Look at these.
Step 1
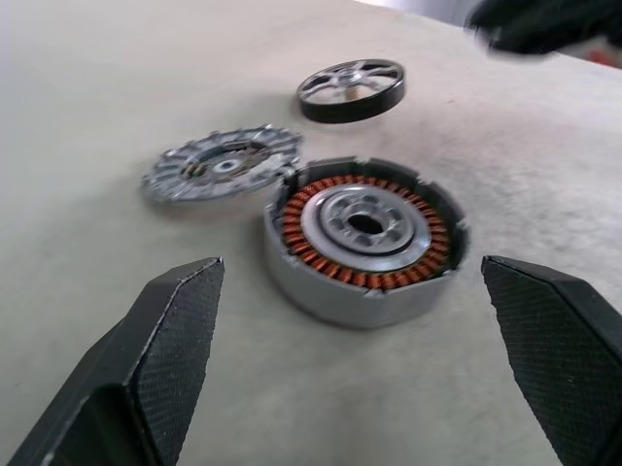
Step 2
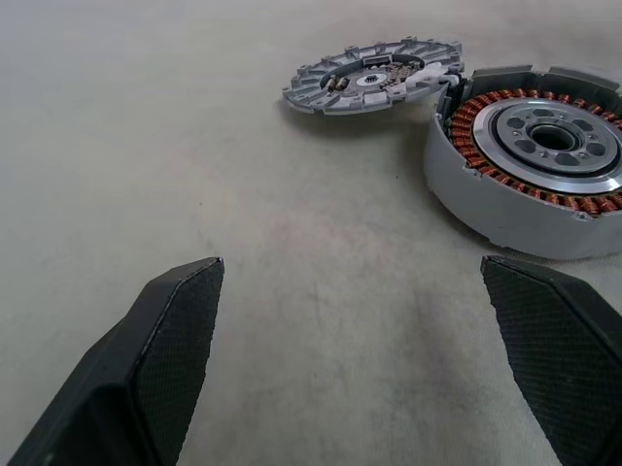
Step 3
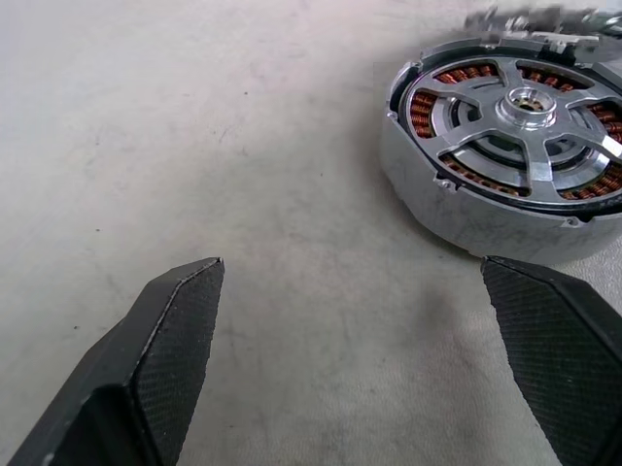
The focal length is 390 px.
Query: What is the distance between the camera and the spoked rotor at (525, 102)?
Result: 4.5 in.
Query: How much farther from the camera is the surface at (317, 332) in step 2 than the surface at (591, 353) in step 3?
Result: 1.7 in.
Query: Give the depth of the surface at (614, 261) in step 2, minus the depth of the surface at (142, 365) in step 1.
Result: 2.3 in.
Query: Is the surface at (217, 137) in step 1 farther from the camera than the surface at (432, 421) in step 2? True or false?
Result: True.
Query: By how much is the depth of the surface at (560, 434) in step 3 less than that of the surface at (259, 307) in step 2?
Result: 1.7 in.
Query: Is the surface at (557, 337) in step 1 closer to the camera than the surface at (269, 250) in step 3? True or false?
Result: True.
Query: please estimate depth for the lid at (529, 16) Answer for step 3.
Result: 6.3 in.
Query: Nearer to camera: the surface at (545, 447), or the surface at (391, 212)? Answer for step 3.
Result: The surface at (545, 447).
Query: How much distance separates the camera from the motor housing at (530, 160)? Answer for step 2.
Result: 4.6 in.
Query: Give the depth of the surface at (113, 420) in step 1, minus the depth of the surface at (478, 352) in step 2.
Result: -1.7 in.
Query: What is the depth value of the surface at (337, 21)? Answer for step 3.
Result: 7.9 in.
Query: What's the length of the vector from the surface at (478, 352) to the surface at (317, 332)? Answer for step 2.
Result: 1.7 in.
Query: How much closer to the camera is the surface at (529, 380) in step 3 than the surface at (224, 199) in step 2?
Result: 2.5 in.
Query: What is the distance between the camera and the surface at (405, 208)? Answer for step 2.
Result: 5.3 in.
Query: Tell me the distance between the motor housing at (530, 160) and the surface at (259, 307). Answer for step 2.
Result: 3.7 in.
